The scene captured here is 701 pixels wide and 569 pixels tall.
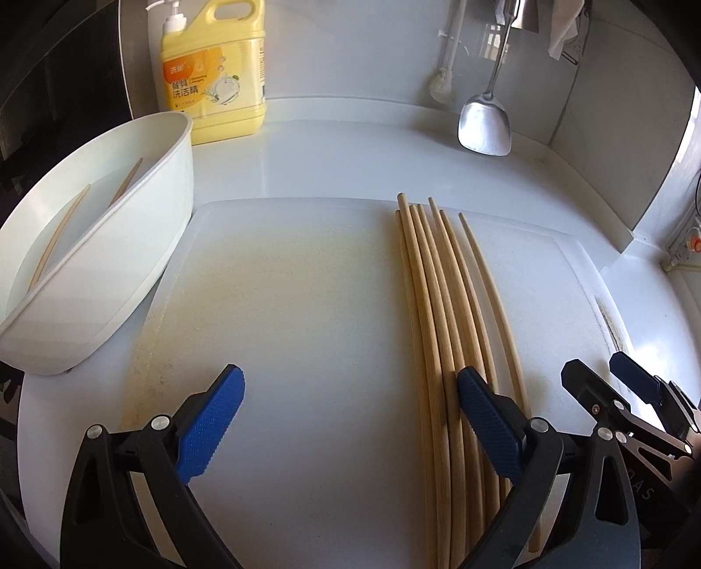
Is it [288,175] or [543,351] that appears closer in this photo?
[543,351]

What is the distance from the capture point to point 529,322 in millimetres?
151

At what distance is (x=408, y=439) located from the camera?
0.350 ft

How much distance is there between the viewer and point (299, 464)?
0.318ft

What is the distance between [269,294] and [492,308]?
135 millimetres

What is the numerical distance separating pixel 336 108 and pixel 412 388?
15.80 inches

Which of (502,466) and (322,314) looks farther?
(322,314)

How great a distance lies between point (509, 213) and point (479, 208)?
0.043 meters

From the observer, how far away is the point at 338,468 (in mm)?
97

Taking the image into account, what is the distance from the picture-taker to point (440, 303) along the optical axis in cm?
14.2

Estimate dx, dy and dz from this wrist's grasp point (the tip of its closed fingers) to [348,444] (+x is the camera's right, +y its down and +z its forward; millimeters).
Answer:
(-1, 32, -27)

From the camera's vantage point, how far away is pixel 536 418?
0.065m

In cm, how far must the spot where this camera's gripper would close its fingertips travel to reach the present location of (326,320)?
2.6

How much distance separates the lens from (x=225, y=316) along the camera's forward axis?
0.446 ft

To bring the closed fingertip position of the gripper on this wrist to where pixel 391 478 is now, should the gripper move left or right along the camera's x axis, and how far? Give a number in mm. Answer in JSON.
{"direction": "right", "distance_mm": 18}

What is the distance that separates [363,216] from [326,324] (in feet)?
0.311

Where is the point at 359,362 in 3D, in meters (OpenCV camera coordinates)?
(0.005, 0.034, 0.128)

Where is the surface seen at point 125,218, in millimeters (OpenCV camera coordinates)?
(-115, -38, 98)

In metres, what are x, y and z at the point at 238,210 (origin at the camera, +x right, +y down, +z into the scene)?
(-0.088, -0.064, 0.190)

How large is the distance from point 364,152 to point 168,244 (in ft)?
0.768

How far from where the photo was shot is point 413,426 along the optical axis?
0.362 feet

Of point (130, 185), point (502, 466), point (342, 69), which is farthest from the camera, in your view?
point (342, 69)

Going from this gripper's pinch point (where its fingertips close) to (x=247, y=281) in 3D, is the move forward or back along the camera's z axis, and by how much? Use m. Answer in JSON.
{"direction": "forward", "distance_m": 0.020}

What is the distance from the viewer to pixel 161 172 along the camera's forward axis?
0.371ft

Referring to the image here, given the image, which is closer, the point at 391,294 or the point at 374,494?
the point at 374,494

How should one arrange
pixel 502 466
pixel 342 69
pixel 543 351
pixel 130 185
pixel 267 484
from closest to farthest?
pixel 502 466, pixel 267 484, pixel 543 351, pixel 130 185, pixel 342 69

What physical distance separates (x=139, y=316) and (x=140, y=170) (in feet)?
0.633
